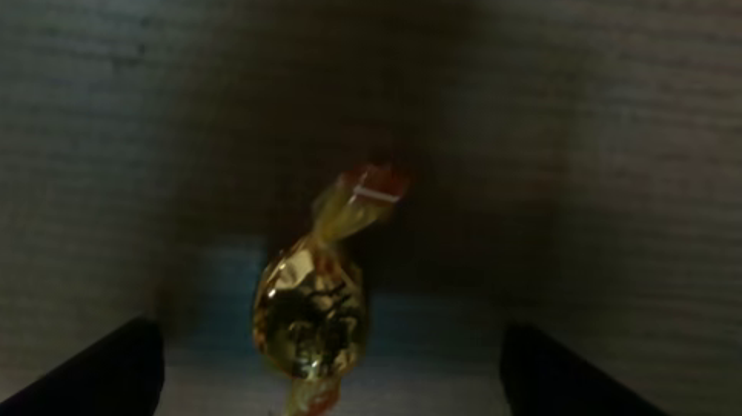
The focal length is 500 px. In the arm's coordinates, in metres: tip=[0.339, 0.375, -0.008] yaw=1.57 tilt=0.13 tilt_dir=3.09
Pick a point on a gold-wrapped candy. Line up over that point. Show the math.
Gold-wrapped candy: pixel (308, 309)
Spot straight below the gripper: (339, 323)
Error right in the picture ≈ -0.006 m
Error up in the picture ≈ 0.011 m
Picture right, in the arm's axes = (cos(yaw), sin(yaw)) = (cos(1.57), sin(1.57)) = (0.001, 1.000)
Picture up, in the arm's axes = (-sin(yaw), cos(yaw)) = (-1.000, 0.001)
Move = error right × picture right + error up × picture up = -0.006 × (0.001, 1.000) + 0.011 × (-1.000, 0.001) = (-0.011, -0.006) m
Goal = tip + move = (0.339, 0.375) + (-0.011, -0.006) = (0.328, 0.369) m
Distance to move = √((-0.011)² + (-0.006)²) = 0.013 m
Lined up before moving (within 0.02 m)? 0.013 < 0.02, so yes
